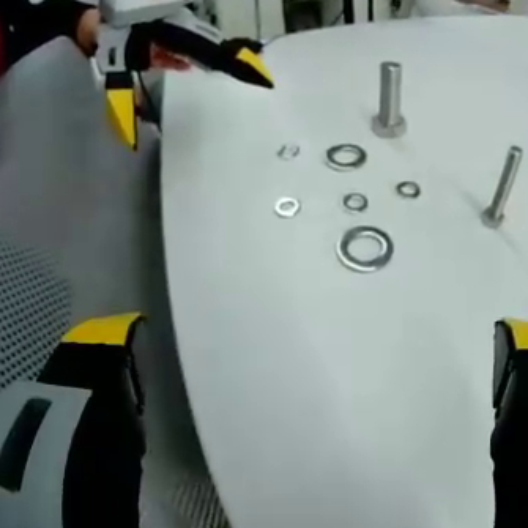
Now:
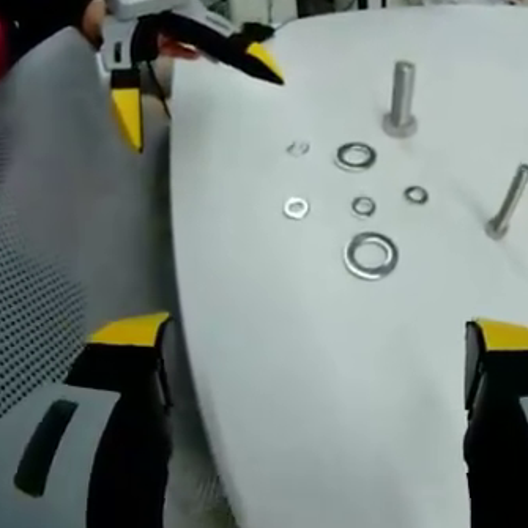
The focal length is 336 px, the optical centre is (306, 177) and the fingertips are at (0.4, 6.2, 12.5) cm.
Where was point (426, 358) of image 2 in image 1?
[425, 350]
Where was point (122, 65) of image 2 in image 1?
[116, 68]
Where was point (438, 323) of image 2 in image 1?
[436, 315]
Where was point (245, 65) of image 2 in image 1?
[235, 70]
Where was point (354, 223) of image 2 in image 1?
[346, 218]
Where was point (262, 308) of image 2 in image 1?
[254, 305]
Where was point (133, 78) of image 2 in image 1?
[127, 80]
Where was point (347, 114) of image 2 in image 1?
[336, 118]
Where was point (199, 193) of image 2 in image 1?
[190, 196]
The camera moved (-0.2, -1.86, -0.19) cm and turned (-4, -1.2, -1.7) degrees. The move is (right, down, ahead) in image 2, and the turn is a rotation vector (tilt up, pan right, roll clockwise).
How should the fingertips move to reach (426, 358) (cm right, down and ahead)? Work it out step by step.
Match in image 1: (425, 350)
Lens distortion: too large to triangulate
Depth by eye ≈ 15.7 cm
Right of the camera ≈ 6.6 cm
Down from the camera ≈ 10.0 cm
From the fingertips = (right, down, depth) - fingertips = (6.6, 10.0, 15.7) - (0.4, 6.2, 12.5) = (6.2, 3.8, 3.2) cm
If I closed now, would that point be between the fingertips? no
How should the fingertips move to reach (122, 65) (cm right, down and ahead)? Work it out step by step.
Match in image 1: (116, 68)
Lens distortion: too large to triangulate
Depth by eye ≈ 21.6 cm
Right of the camera ≈ -13.9 cm
Down from the camera ≈ -8.5 cm
From the fingertips = (right, down, depth) - fingertips = (-13.9, -8.5, 21.6) - (0.4, 6.2, 12.5) = (-14.3, -14.7, 9.1) cm
If I closed now, would that point be between the fingertips? no
